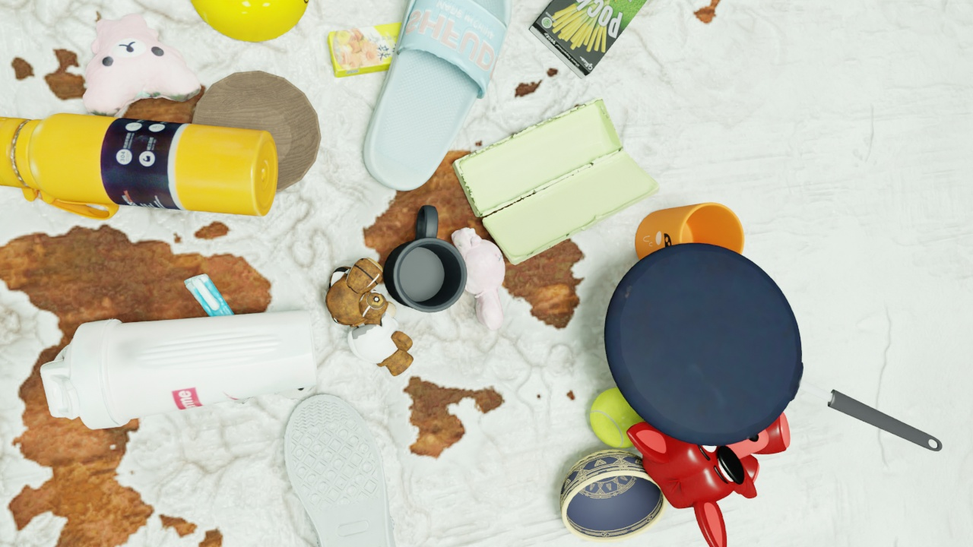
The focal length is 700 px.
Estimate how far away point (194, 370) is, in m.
0.575
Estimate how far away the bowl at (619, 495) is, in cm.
75.5
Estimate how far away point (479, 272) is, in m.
0.696
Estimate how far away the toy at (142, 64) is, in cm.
63.5
